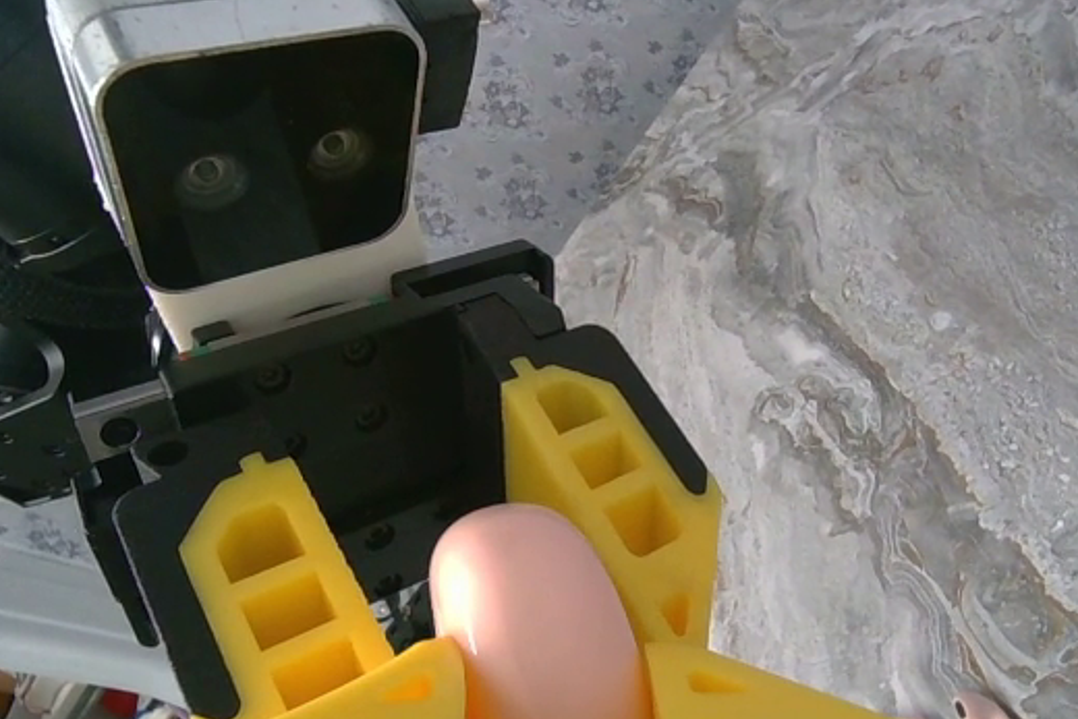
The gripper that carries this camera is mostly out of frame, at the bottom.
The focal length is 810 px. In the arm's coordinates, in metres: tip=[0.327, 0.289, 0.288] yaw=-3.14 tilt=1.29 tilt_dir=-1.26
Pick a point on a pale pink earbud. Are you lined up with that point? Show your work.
Pale pink earbud: pixel (981, 713)
Going straight down, the gripper lands at: (563, 684)
Offset right in the picture ~ -0.050 m, ignoring height (the point only appears right of the landing spot because of the viewpoint)
Offset up in the picture ~ 0.065 m, ignoring height (the point only appears below the landing spot because of the viewpoint)
Picture right, in the arm's axes = (cos(yaw), sin(yaw)) = (cos(-3.14), sin(-3.14)) = (-1.000, -0.002)
Picture up, in the arm's axes = (-sin(yaw), cos(yaw)) = (0.002, -1.000)
Move = offset right * picture right + offset up * picture up = -0.050 * (-1.000, -0.002) + 0.065 * (0.002, -1.000) = (0.050, -0.065) m
New position = tip + move = (0.327, 0.289) + (0.050, -0.065) = (0.377, 0.224) m
Length of the move = sqrt(0.050**2 + (-0.065)**2) = 0.082 m
Lined up (within 0.02 m)? 0.082 >= 0.02, so no
